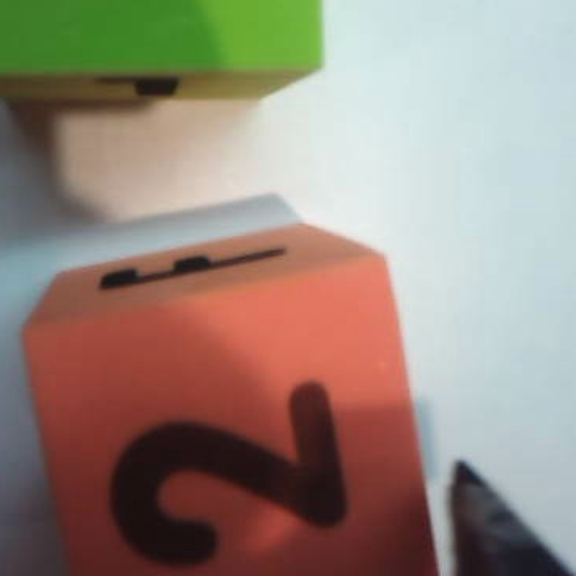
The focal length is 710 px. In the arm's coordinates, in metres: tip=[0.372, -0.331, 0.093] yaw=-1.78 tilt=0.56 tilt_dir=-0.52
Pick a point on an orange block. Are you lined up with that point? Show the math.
Orange block: pixel (221, 383)
Going straight down, the gripper lands at: (201, 486)
Offset right in the image ≈ 0.002 m
Offset up in the image ≈ 0.015 m
Image right, in the arm's axes = (cos(yaw), sin(yaw)) = (cos(-1.78), sin(-1.78)) = (-0.208, -0.978)
Image up, in the arm's axes = (-sin(yaw), cos(yaw)) = (0.978, -0.208)
Move = offset right * image right + offset up * image up = 0.002 * (-0.208, -0.978) + 0.015 * (0.978, -0.208) = (0.014, -0.005) m
New position = tip + move = (0.372, -0.331) + (0.014, -0.005) = (0.386, -0.336) m
Length of the move = sqrt(0.014^2 + (-0.005)^2) = 0.015 m
Lined up (within 0.02 m)? 0.015 < 0.02, so yes
